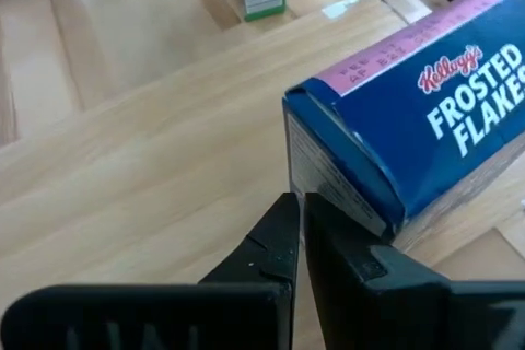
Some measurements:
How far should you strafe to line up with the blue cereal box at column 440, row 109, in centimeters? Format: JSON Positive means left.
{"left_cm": -2.8}
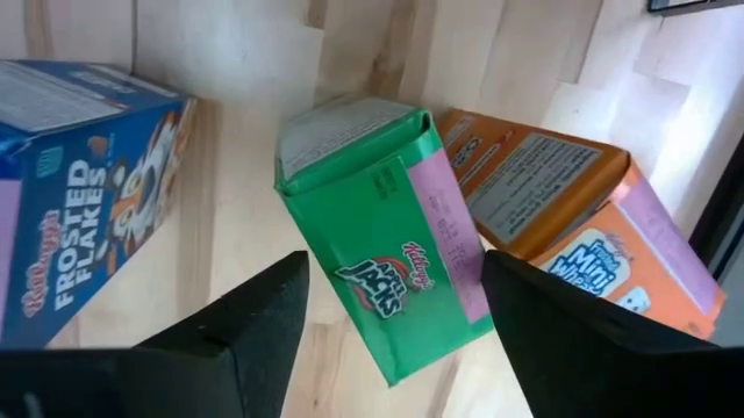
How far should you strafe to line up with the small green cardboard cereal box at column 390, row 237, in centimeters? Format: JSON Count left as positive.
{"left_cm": 0.5}
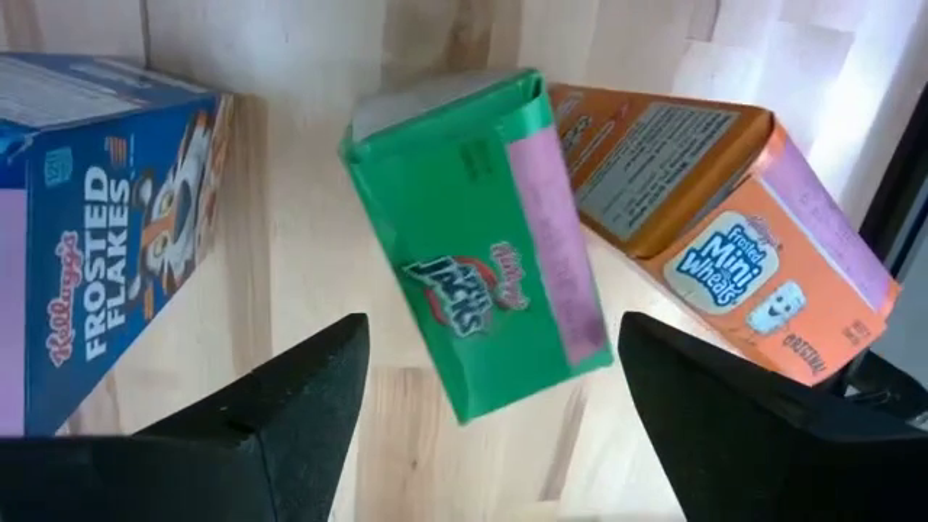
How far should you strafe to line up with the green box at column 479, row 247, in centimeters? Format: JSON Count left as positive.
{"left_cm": 0.7}
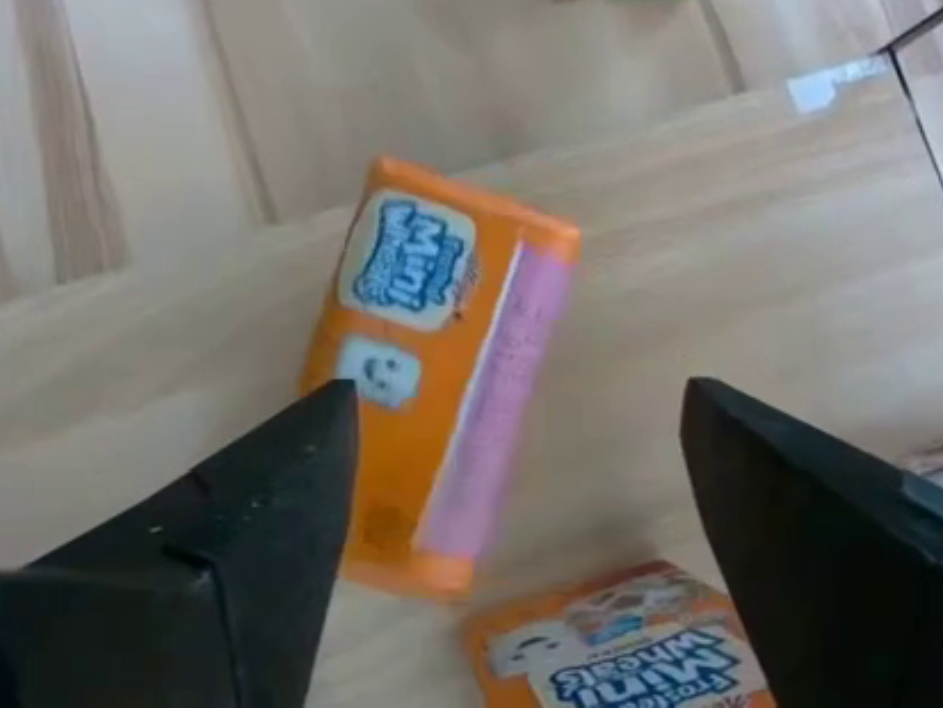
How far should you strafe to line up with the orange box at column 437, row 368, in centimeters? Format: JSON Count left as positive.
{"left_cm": 1.6}
